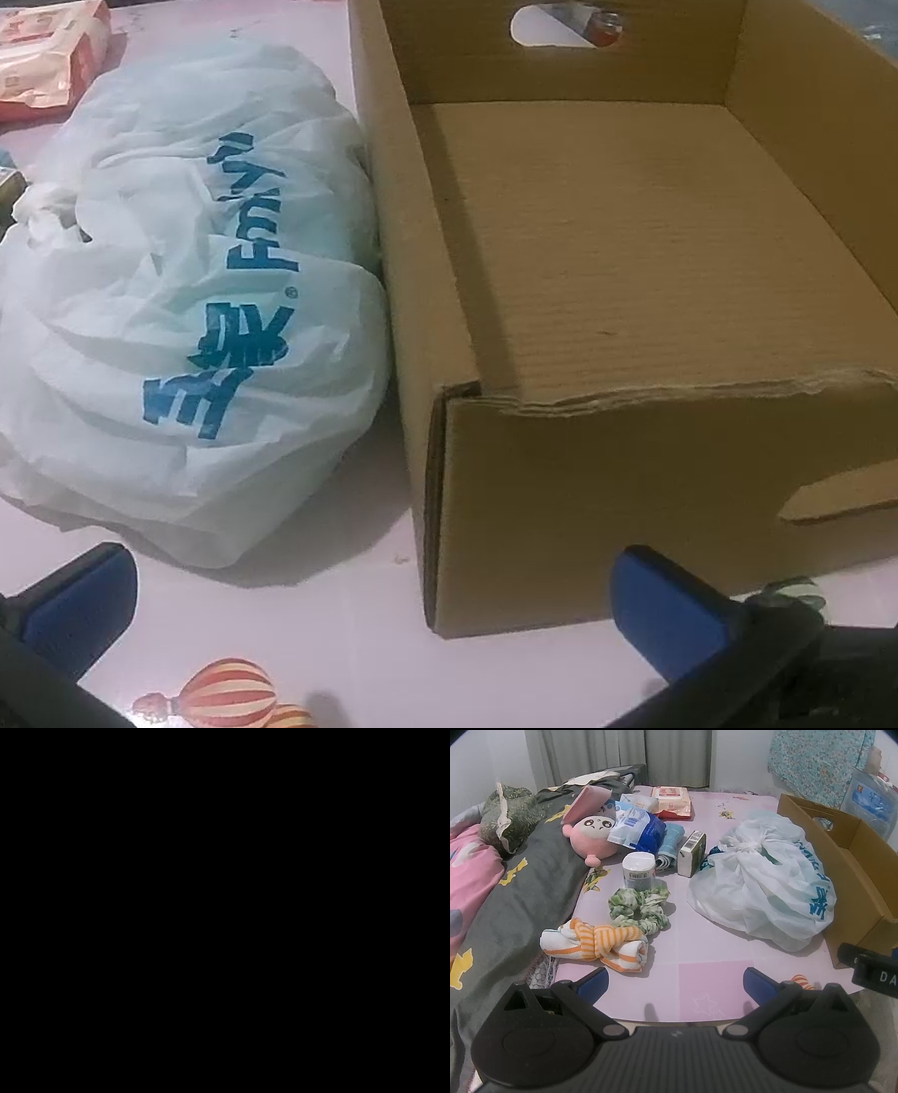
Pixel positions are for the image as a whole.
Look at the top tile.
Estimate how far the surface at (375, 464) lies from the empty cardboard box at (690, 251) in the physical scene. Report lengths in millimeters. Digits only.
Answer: 209
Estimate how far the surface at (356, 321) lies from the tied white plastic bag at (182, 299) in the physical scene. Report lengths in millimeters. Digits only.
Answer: 53
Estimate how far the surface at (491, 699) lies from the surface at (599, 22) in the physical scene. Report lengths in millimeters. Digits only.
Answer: 428
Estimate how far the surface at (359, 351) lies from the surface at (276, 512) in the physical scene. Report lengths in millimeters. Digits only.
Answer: 56
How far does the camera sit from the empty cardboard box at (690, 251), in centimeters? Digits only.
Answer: 37.7
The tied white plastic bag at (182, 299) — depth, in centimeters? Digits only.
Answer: 20.4
